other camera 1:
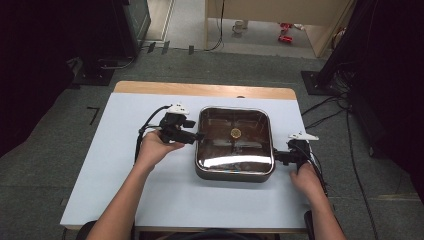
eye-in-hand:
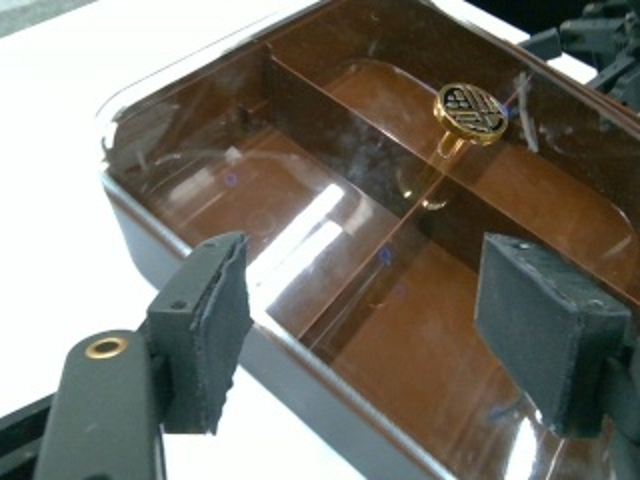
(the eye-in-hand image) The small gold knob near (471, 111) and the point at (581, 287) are 5.4 inches apart.
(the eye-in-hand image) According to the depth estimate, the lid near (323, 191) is 10.3 inches from the camera.
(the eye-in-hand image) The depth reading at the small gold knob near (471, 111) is 7.6 inches.
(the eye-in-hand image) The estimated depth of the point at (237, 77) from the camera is 9.6 inches.
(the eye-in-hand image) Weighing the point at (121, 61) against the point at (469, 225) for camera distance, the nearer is the point at (469, 225).
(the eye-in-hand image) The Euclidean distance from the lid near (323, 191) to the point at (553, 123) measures 6.5 inches.
